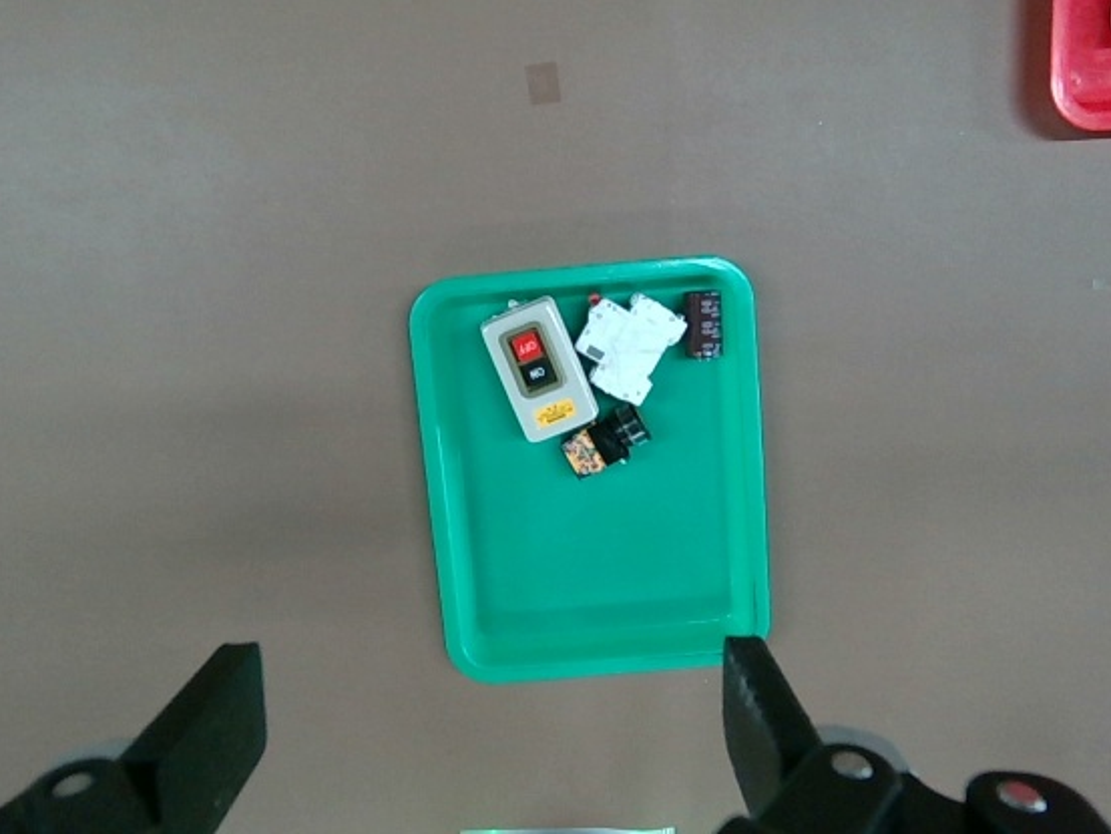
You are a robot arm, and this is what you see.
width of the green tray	0.266 meters.
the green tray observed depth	0.646 meters.
